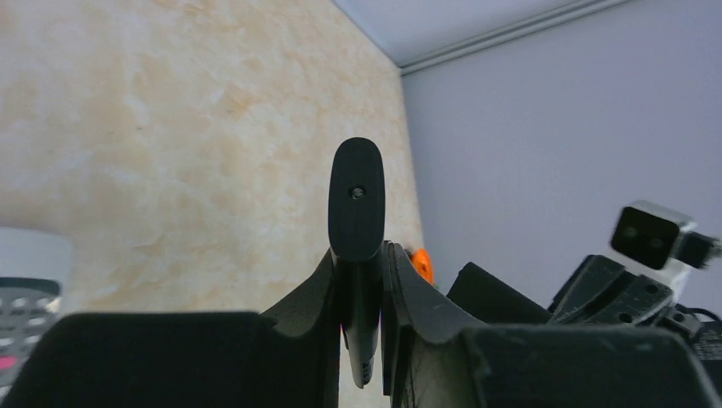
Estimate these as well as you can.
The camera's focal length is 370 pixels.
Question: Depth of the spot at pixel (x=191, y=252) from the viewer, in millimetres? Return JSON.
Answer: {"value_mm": 306}

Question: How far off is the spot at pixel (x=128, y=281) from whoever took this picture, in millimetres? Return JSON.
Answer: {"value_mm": 258}

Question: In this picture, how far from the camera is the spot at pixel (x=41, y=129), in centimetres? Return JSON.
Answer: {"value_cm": 22.6}

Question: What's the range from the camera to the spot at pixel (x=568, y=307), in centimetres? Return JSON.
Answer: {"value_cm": 24.7}

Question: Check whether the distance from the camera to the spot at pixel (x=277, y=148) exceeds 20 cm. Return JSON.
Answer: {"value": true}

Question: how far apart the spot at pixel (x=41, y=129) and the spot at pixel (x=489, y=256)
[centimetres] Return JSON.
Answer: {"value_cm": 79.0}

